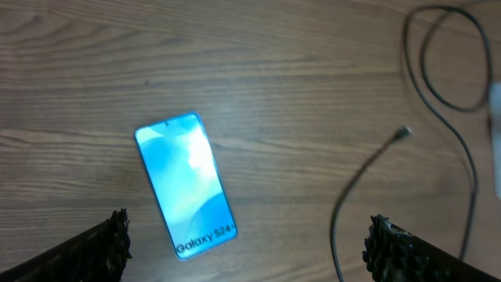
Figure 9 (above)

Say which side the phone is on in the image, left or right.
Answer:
left
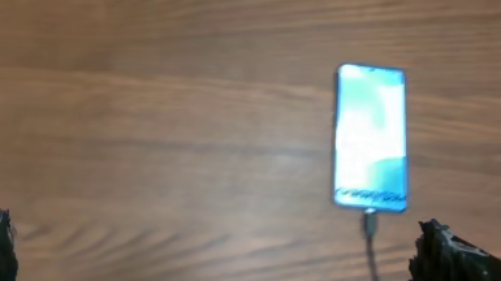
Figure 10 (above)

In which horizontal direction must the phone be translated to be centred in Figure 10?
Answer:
left
